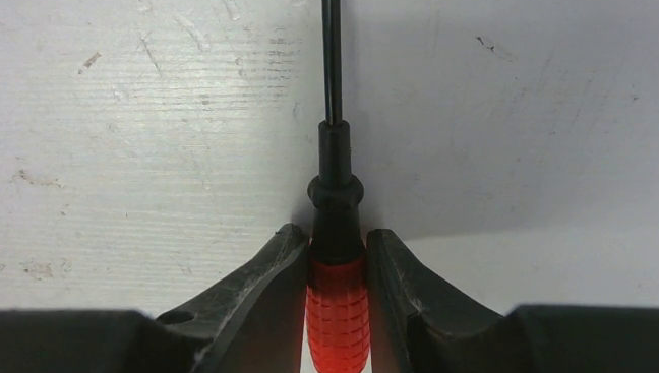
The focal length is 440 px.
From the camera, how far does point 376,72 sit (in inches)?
4.65

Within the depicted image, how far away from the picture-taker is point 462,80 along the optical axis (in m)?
0.12

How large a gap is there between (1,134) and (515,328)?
0.502 feet

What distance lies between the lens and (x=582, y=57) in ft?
0.37

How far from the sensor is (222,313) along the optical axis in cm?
7.7

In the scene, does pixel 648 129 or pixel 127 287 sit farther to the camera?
pixel 127 287

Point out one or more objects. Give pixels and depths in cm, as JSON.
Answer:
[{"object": "screwdriver", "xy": [336, 307], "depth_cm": 13.7}]

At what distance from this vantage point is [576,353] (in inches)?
1.21

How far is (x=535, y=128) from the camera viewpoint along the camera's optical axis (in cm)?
12.6

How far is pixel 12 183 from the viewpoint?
5.68 inches

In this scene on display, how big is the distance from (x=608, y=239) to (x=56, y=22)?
7.13 inches

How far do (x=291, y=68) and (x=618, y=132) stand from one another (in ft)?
0.32

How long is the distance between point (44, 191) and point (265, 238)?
0.240 ft

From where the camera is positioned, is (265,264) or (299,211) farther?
(299,211)

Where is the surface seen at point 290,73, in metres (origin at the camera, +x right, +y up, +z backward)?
(-0.010, 0.030, -0.119)

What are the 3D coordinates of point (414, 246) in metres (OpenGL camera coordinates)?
(0.030, -0.021, -0.154)

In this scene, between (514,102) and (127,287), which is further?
(127,287)

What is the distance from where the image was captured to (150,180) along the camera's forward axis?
0.464ft
